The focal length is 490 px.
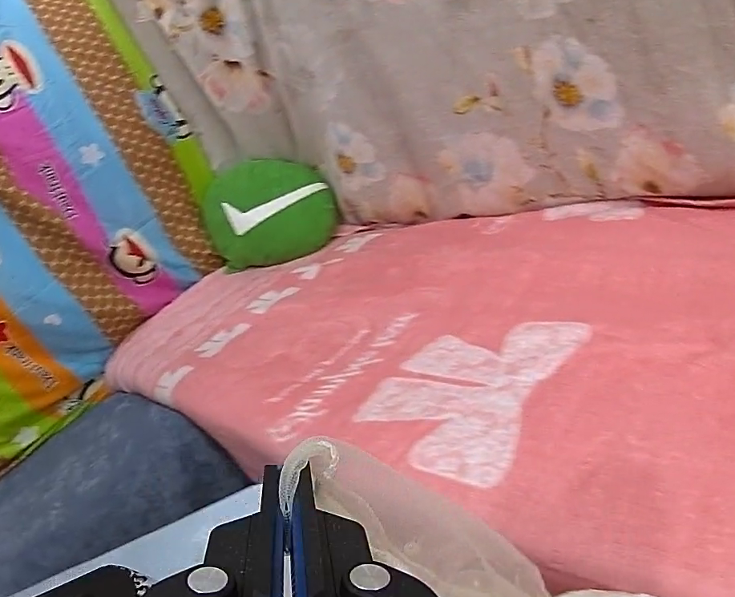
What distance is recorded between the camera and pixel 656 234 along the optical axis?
2.263ft

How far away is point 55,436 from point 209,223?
687 millimetres

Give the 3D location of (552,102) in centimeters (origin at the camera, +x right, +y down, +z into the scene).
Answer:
(33.4, -34.9, 79.0)

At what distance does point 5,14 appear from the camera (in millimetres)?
834

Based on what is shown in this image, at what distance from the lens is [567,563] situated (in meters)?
0.328

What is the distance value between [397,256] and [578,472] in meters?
0.648

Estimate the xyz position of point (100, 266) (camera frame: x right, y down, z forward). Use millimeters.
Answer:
(-621, -90, 1051)

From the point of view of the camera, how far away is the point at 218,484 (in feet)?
2.801

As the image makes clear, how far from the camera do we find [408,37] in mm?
864

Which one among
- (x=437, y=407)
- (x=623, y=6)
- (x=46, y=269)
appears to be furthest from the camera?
(x=46, y=269)

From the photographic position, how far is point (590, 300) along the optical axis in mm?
616

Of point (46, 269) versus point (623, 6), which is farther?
point (46, 269)

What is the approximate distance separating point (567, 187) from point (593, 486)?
0.667 metres

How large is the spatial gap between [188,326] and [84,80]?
27.01 inches

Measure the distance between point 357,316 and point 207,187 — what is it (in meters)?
0.712

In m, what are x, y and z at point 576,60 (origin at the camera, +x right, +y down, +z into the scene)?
(0.359, -0.401, 0.710)

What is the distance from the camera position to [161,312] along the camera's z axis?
117.7 centimetres

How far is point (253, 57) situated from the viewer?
109.5 centimetres

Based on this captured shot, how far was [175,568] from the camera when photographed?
48.9cm

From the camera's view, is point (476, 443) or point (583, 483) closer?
point (583, 483)

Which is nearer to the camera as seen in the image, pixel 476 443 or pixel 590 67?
pixel 476 443

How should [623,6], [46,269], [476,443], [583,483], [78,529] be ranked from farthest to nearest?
1. [46,269]
2. [78,529]
3. [623,6]
4. [476,443]
5. [583,483]

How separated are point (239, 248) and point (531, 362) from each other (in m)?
0.919
